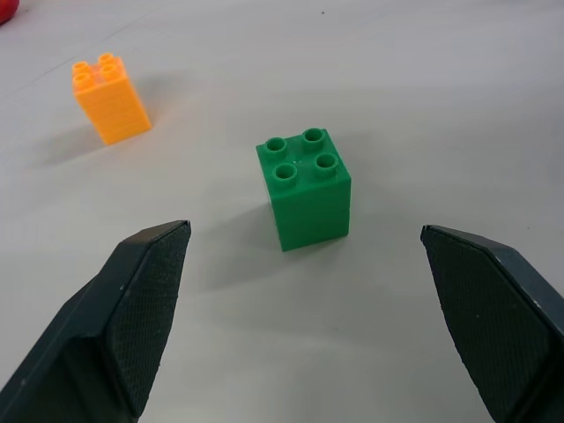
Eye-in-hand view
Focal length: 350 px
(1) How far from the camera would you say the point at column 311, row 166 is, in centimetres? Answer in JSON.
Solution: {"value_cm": 13.7}
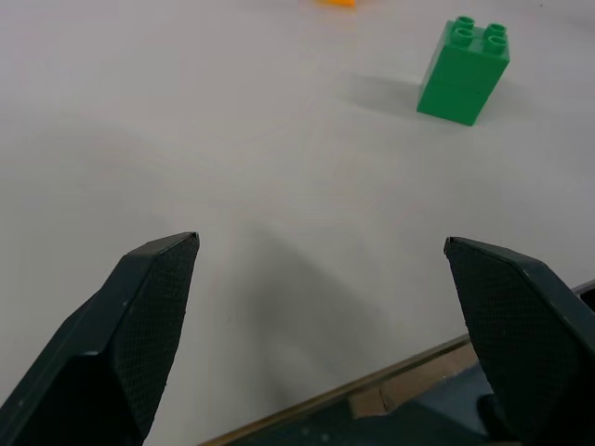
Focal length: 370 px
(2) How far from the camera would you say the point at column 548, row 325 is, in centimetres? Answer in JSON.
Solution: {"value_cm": 6.3}
